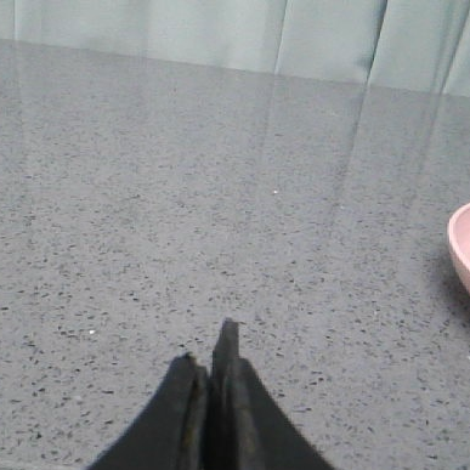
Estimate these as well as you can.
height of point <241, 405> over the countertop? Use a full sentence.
Point <241, 405> is 0.080 m above the countertop.
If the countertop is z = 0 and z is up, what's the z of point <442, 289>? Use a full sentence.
Relative to the countertop, the height of point <442, 289> is 0.000 m.
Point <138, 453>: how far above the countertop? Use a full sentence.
Point <138, 453> is 0.084 m above the countertop.
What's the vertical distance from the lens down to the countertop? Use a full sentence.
The camera is 0.146 m above the countertop.
